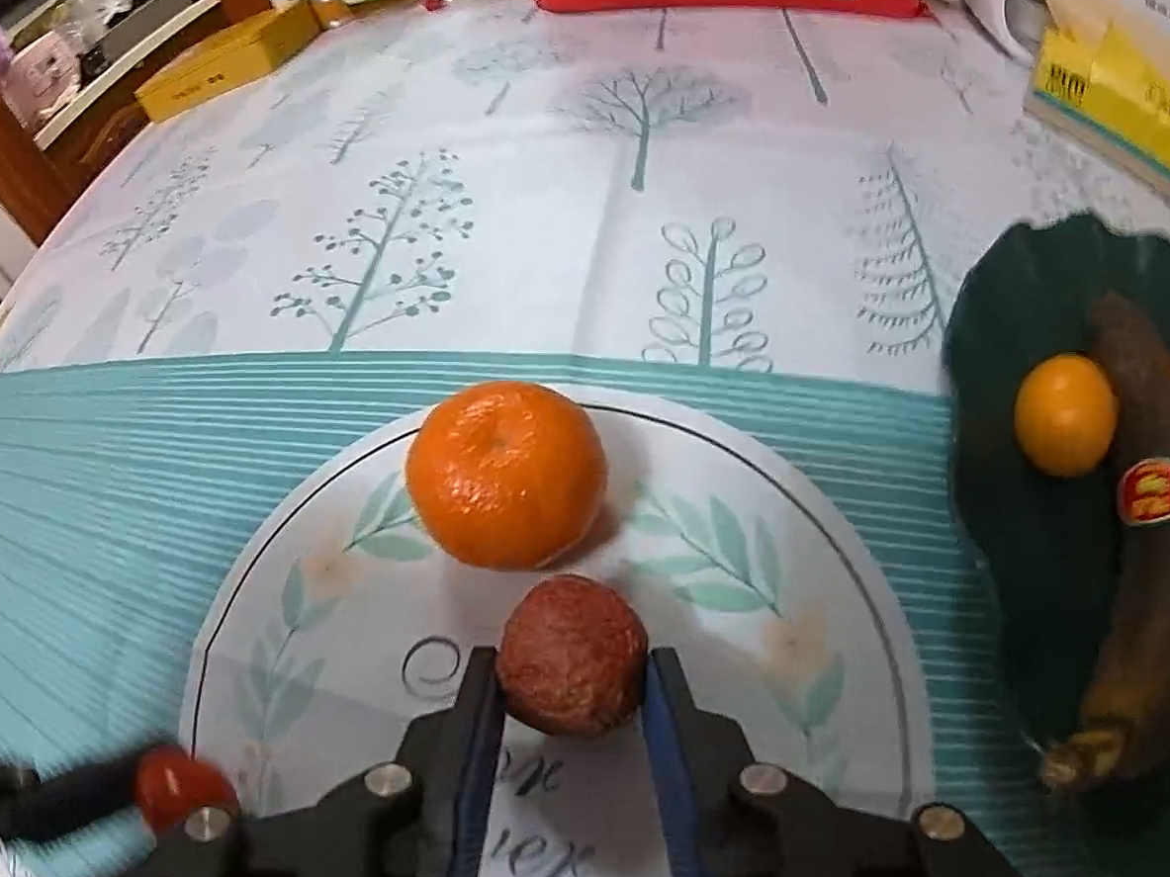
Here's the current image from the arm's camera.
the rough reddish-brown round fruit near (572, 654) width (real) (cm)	2.7
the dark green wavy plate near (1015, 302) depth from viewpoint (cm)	14.0
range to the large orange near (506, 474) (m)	0.125
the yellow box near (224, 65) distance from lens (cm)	36.9
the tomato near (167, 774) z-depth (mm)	105
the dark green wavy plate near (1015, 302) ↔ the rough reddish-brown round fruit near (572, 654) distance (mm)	165
